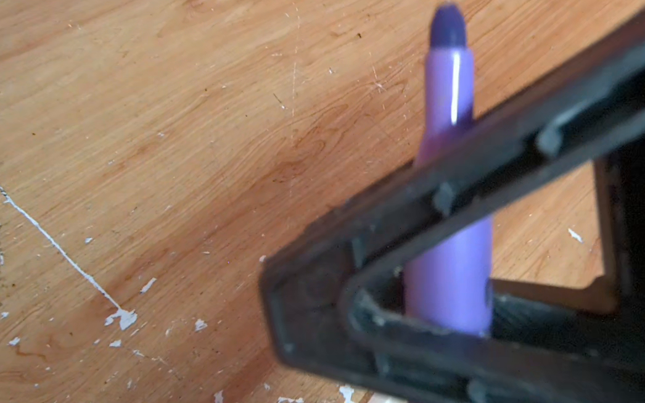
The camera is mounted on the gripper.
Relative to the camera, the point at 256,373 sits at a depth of 0.264 m.
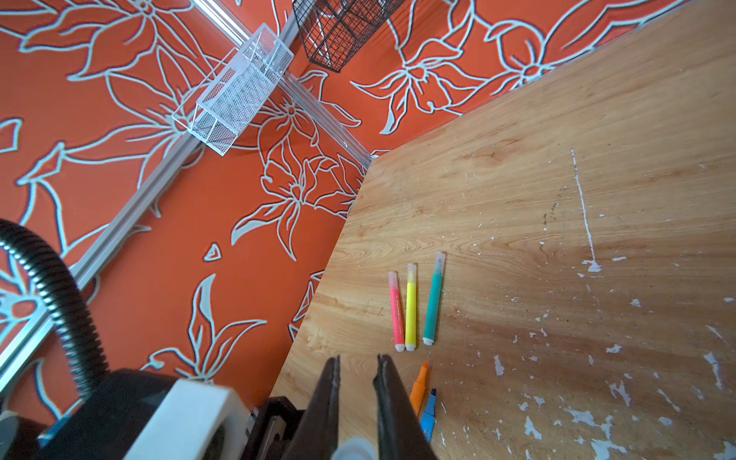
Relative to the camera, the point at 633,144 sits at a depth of 0.302 m.
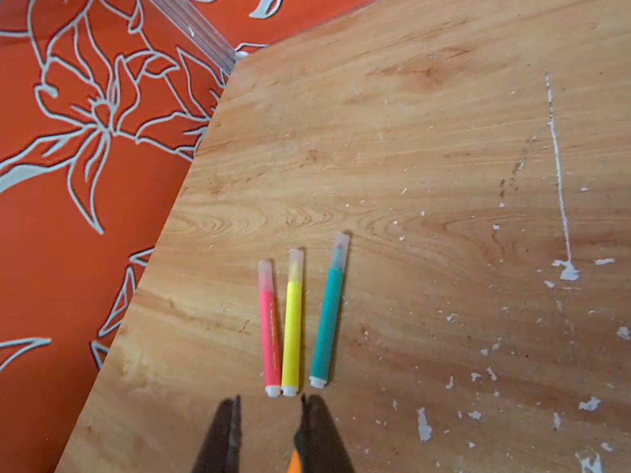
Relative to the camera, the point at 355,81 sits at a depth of 0.535 m.
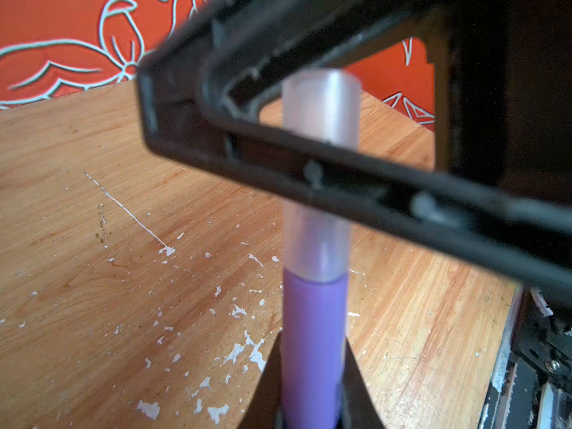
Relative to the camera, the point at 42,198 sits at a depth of 0.324 m.
